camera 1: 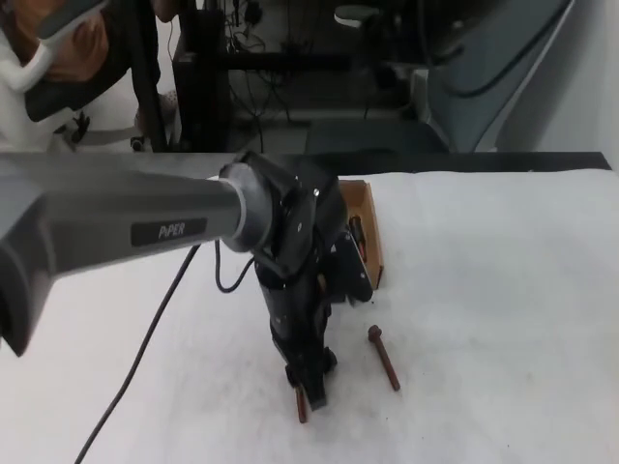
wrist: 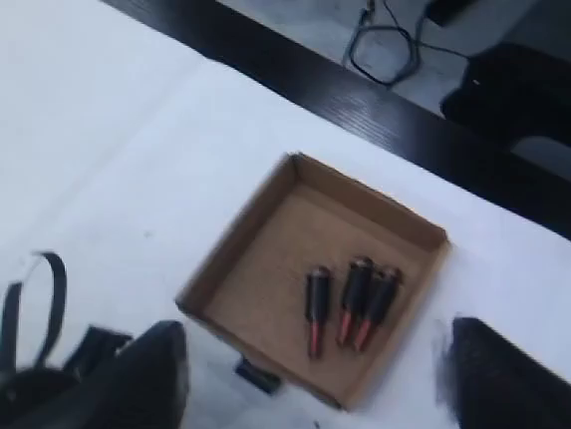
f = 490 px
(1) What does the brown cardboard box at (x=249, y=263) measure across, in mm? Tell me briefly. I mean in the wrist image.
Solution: Something like 154 mm.
